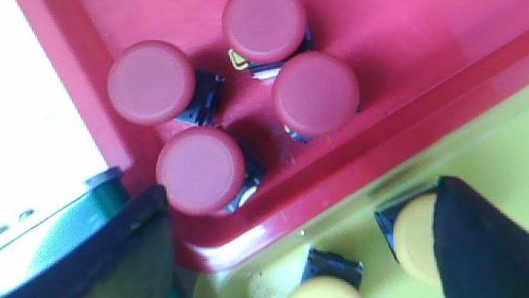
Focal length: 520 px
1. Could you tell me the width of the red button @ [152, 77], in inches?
It's about 1.5 inches across.
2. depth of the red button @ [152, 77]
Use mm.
230 millimetres.
